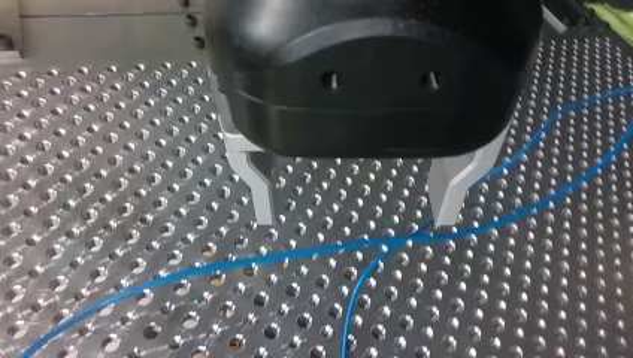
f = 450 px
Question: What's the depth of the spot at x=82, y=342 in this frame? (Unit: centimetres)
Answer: 23.0cm

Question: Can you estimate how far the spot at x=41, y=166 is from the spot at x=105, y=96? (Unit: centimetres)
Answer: 7.4cm

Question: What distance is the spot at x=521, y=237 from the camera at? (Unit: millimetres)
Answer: 341mm

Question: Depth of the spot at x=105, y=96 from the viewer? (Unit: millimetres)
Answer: 330mm

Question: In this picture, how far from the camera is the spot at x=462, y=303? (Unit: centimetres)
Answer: 29.6cm

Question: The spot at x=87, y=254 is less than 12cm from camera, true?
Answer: No

